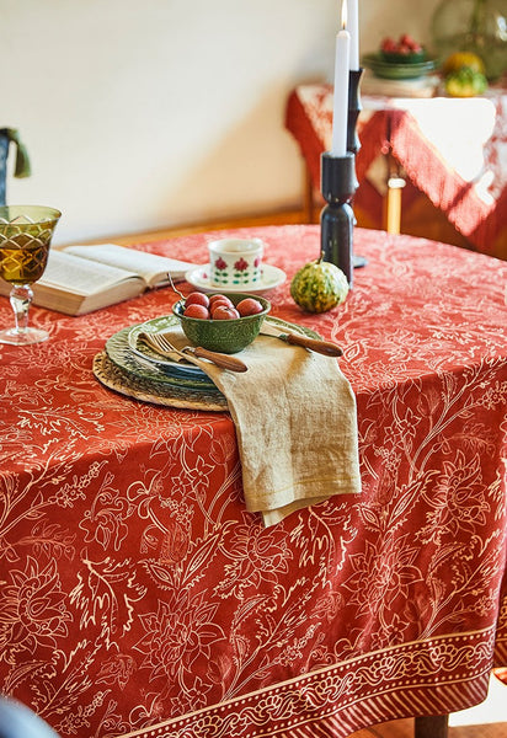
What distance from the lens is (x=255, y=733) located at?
1197 millimetres

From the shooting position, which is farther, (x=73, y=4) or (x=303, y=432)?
(x=73, y=4)

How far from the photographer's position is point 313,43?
3.29 metres

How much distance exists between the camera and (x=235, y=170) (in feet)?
10.6

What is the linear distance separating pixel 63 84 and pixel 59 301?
1.48 metres

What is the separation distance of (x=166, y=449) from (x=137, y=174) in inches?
82.3

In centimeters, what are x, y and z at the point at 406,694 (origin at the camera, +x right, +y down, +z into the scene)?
(21, 44, 134)

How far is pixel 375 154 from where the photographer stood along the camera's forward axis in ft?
9.52

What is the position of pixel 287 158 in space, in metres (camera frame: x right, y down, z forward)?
(0.11, -0.71, 3.35)

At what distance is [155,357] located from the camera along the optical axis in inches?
47.9

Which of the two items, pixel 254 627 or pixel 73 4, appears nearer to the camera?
pixel 254 627

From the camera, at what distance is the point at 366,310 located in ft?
4.87

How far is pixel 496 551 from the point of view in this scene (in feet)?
4.38

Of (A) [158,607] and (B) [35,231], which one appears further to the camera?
(B) [35,231]

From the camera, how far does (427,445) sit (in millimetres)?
1257

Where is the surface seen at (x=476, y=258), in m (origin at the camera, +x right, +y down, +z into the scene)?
(0.39, -0.19, 1.76)

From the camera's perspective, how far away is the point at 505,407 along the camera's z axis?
51.6 inches

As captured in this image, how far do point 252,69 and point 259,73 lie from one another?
27 mm

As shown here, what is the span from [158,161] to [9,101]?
0.52 m

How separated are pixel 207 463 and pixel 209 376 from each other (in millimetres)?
108

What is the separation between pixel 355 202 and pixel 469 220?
0.50 meters

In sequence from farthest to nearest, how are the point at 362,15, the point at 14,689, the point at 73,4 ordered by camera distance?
the point at 362,15, the point at 73,4, the point at 14,689

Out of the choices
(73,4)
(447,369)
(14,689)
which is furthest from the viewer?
(73,4)
